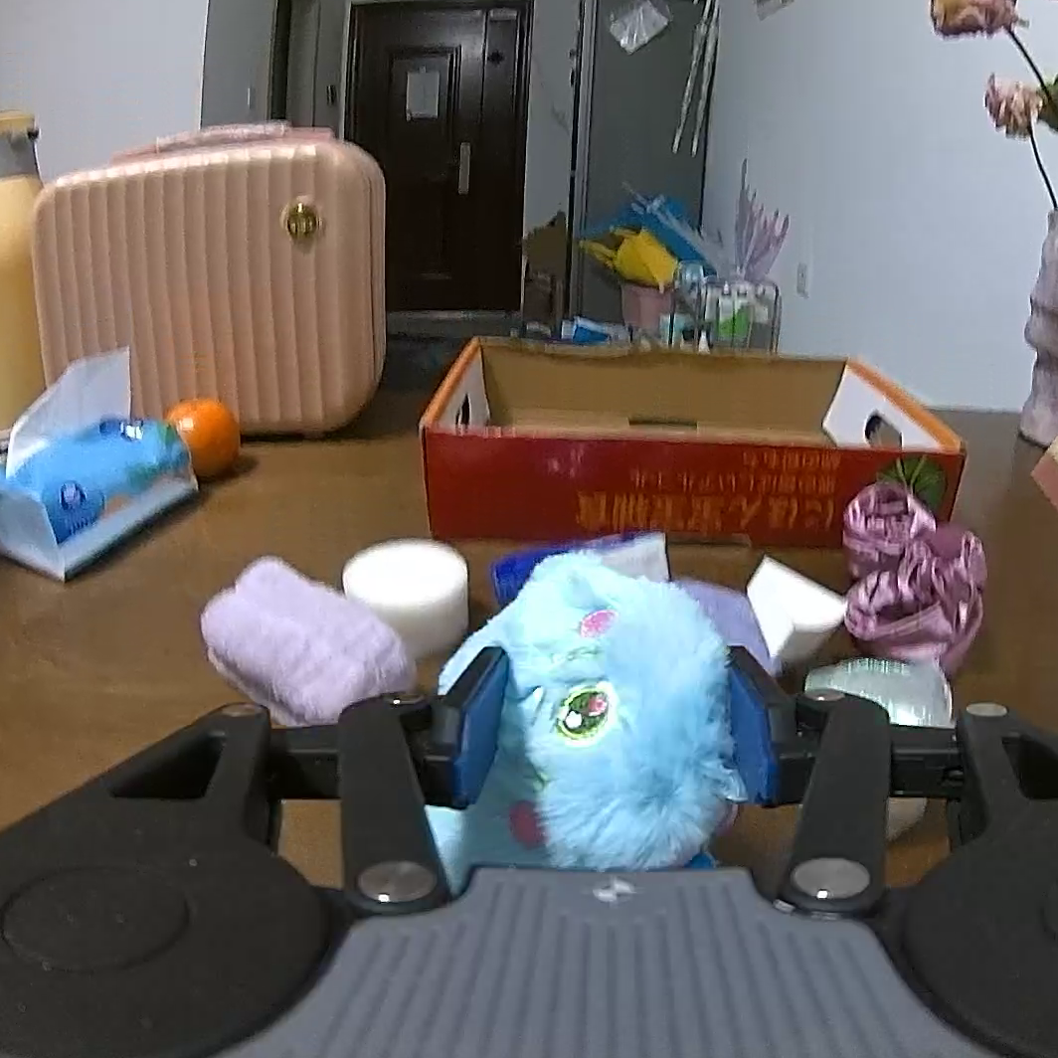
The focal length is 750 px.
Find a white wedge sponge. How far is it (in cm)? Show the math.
Position in the image: (795, 615)
Edges: (748, 601), (824, 644)
Size in the image = sqrt((824 - 748)**2 + (644 - 601)**2) = 87 px
Actual size ~ 3.8 cm
Depth = focal length * actual size / size in the image = 750 * 3.8 / 87 = 32.8 cm
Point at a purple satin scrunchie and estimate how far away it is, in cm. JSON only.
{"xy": [915, 580], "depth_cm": 33.7}
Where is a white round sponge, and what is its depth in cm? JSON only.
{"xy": [408, 590], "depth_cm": 32.1}
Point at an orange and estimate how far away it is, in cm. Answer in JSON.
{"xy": [206, 438], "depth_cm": 47.1}
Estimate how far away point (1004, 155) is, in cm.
103.1
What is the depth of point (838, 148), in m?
1.69
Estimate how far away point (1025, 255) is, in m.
1.01
